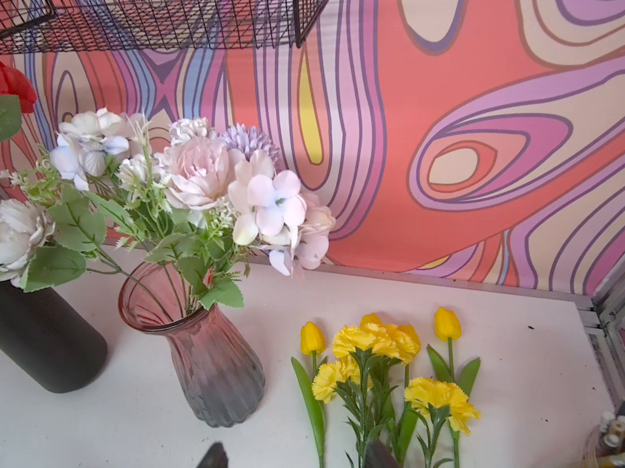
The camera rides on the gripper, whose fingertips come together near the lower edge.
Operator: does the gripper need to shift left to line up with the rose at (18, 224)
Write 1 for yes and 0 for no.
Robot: 1
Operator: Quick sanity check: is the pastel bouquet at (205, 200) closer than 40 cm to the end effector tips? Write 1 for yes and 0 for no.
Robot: 1
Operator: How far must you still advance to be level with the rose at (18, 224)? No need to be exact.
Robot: 18 cm.
